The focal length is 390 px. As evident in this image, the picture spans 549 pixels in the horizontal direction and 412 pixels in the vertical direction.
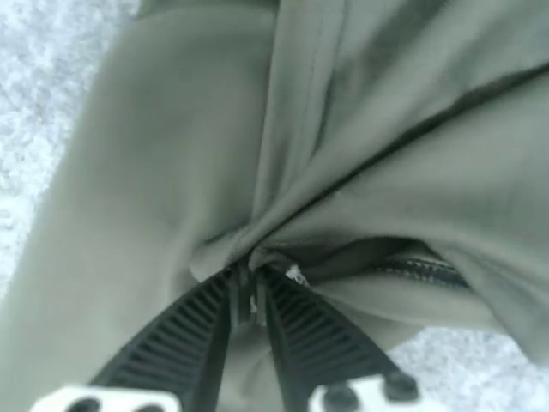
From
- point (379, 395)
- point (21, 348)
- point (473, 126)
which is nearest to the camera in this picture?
point (379, 395)

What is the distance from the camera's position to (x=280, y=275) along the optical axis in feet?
0.43

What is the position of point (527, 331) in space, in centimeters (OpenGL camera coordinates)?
(8.2, -4.0, -12.5)

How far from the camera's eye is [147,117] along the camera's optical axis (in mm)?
130

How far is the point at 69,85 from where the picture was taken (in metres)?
0.13

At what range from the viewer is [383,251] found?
134 mm

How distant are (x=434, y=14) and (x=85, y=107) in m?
0.11

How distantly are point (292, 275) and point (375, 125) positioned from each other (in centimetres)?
5.7

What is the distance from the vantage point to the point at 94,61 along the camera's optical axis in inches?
4.98

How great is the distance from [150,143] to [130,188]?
1.8 cm

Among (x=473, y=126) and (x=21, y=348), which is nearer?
(x=473, y=126)

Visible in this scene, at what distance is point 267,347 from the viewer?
149mm

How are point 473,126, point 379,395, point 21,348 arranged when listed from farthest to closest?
point 21,348
point 473,126
point 379,395

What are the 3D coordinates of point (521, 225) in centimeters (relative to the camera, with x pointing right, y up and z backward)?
(7.7, -0.6, -12.1)

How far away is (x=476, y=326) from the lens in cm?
13.5

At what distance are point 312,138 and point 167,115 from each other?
1.93 inches

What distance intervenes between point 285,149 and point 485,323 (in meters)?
0.09

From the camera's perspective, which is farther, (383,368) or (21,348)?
(21,348)

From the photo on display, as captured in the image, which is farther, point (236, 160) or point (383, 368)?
point (236, 160)

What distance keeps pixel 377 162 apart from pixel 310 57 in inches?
1.55

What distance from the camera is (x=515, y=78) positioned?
118mm

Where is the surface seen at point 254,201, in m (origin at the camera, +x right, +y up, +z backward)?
(-0.007, 0.002, -0.134)

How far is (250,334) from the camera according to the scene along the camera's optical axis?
146 mm
